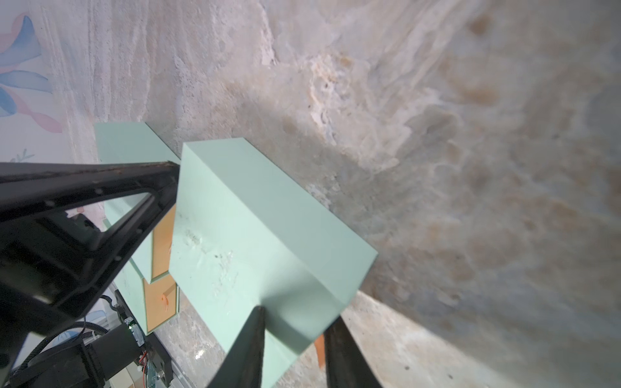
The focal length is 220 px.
Which one is closer up, the point at column 406, row 57 or the point at column 68, row 287?
Answer: The point at column 406, row 57
Which one is closer up, the point at column 182, row 76 or the point at column 356, row 118?
Answer: The point at column 356, row 118
What is the distance between the camera and the point at column 505, row 300? A rough figure will do.
Answer: 7 centimeters
Based on this photo, what's the distance between the point at column 223, row 178 and the point at column 182, row 76? A rough figure will do.
Answer: 10 centimeters
The point at column 512, row 259 is how far from the camera? A rough figure will do.
Answer: 7 centimeters
depth from camera for the point at column 223, row 178
A rough figure will do.
Answer: 9 centimeters
